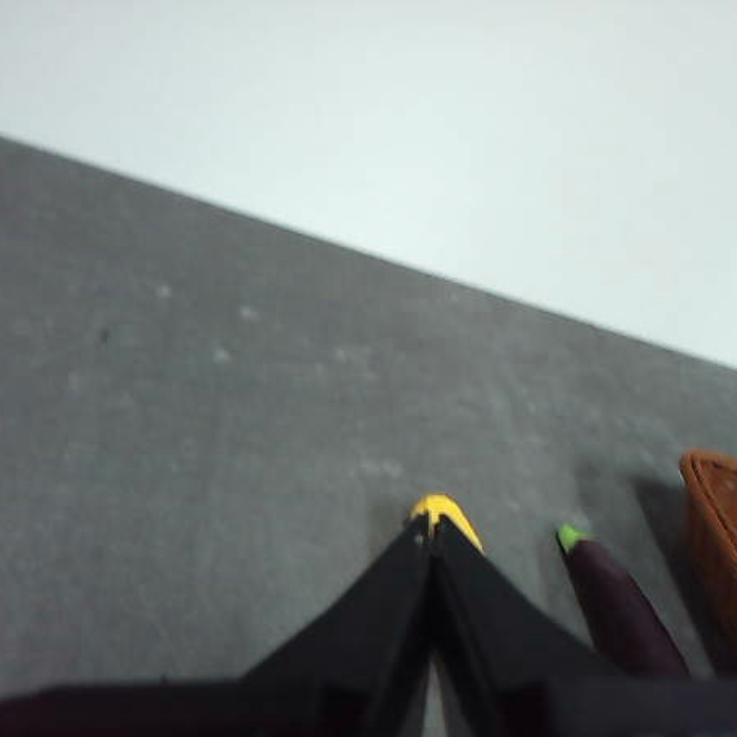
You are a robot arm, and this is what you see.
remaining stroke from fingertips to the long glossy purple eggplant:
0.24 m.
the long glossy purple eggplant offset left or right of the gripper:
0.12 m to the right.
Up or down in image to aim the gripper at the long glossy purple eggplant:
Down.
